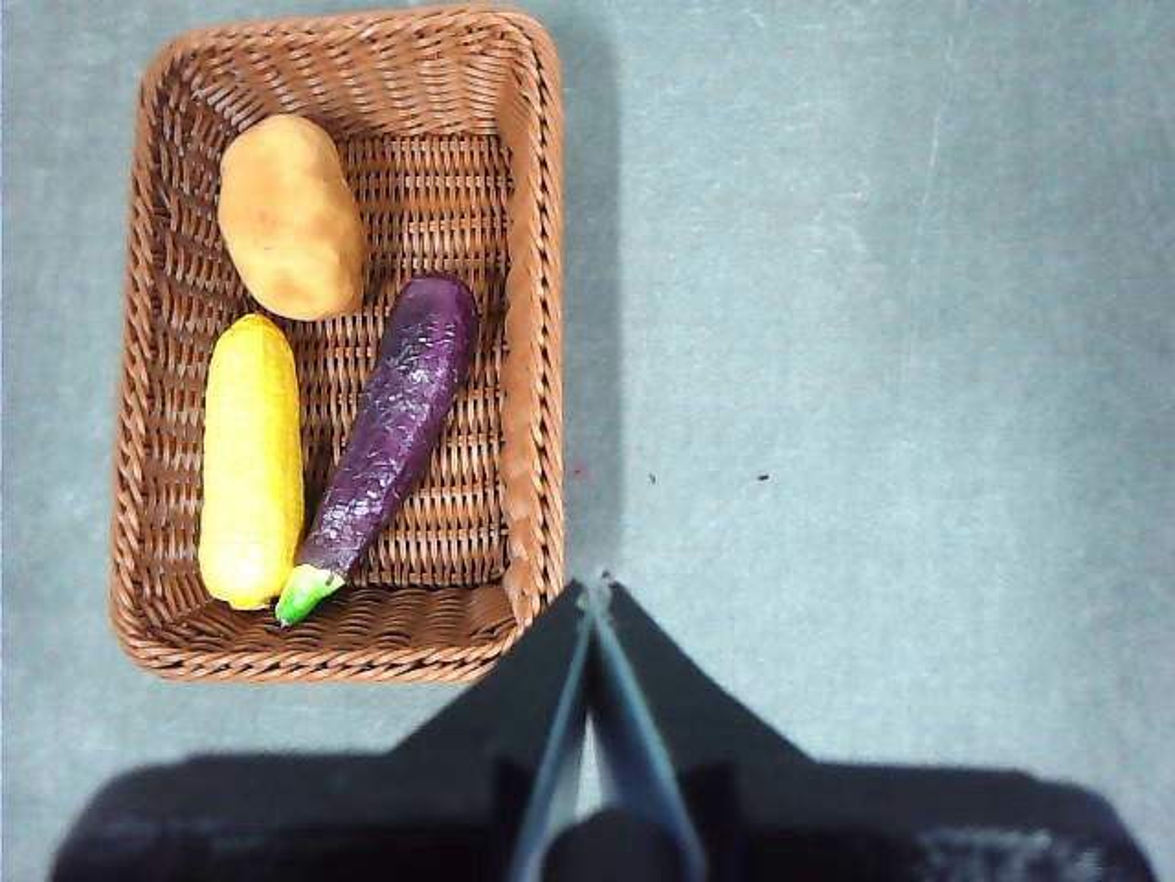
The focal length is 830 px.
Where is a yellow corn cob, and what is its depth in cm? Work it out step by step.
Pixel: (250, 456)
Edge pixels: (248, 609), (260, 314)
Size in the image = sqrt((260 - 248)^2 + (609 - 314)^2) = 295 px
True size: about 13.2 cm
Depth = focal length * true size / size in the image = 830 * 13.2 / 295 = 37.1 cm
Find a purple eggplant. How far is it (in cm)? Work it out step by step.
Pixel: (386, 432)
Edge pixels: (328, 598), (454, 279)
Size in the image = sqrt((454 - 328)^2 + (598 - 279)^2) = 343 px
True size: about 15.1 cm
Depth = focal length * true size / size in the image = 830 * 15.1 / 343 = 36.5 cm
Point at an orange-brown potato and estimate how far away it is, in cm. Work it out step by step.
Pixel: (290, 215)
Edge pixels: (264, 119), (314, 319)
Size in the image = sqrt((314 - 264)^2 + (319 - 119)^2) = 206 px
True size: about 8.7 cm
Depth = focal length * true size / size in the image = 830 * 8.7 / 206 = 35.1 cm
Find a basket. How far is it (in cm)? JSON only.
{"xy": [535, 331], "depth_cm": 34.9}
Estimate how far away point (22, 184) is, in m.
0.447
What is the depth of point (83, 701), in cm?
41.1
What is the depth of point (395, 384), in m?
0.361
